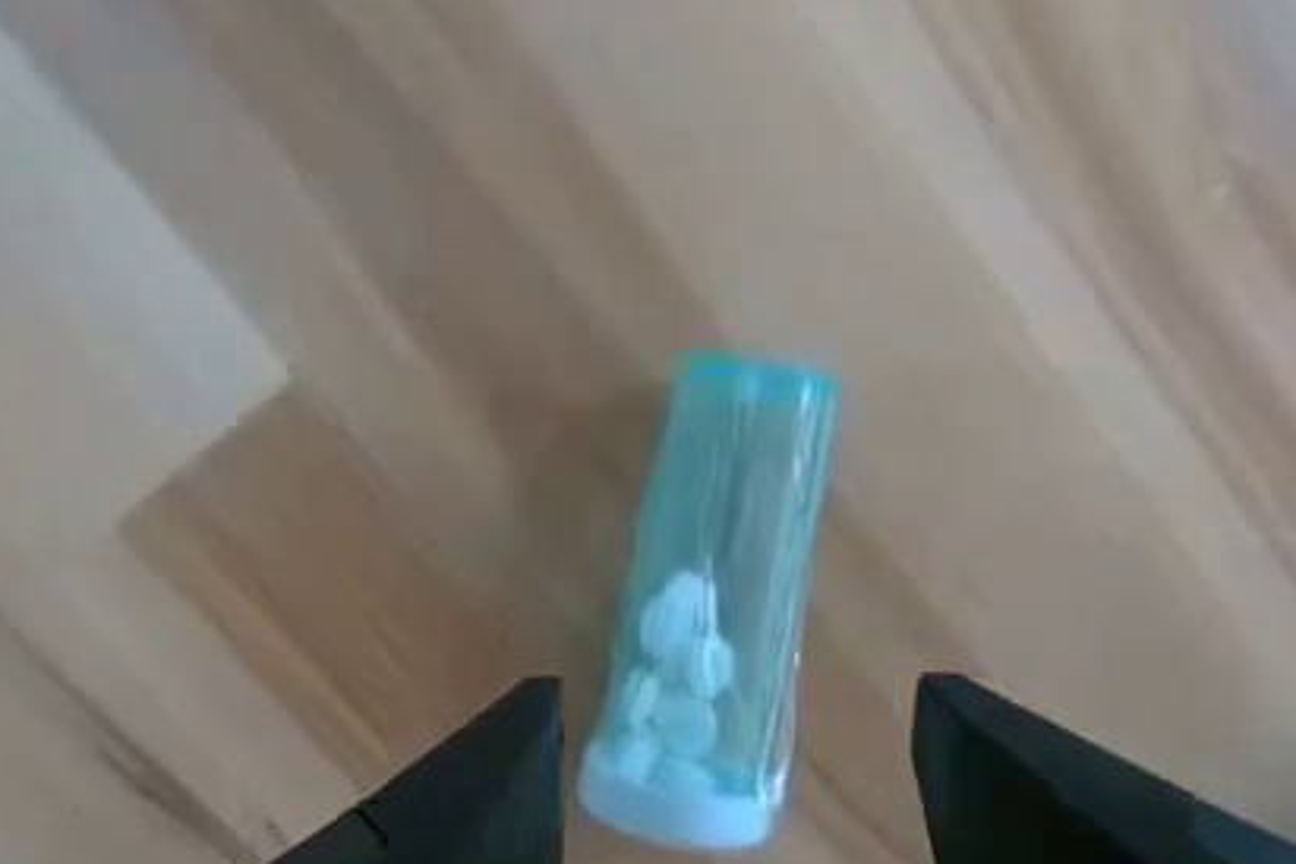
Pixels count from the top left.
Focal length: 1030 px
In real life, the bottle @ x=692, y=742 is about seven centimetres long.
